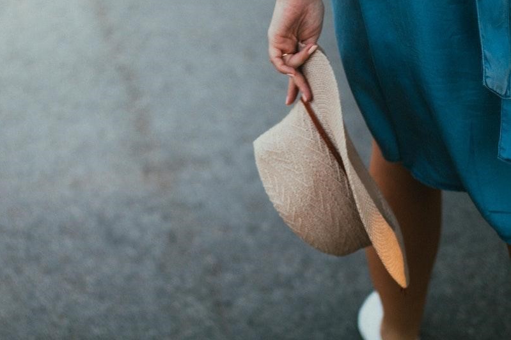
the straw hat z distance from camera - 1.43 meters
distance from the spot at pixel (424, 6) to the straw hat located at (326, 177) - 0.26 meters
point-to-point distance the spot at pixel (355, 235)–the spot at pixel (283, 48) - 0.27 meters
range to the spot at pixel (355, 235) - 1.49 meters
estimated depth of the spot at pixel (283, 48) - 1.48 meters
the spot at pixel (424, 6) distance from viewpoint - 1.34 meters
distance from camera to the spot at pixel (488, 187) - 1.41 meters
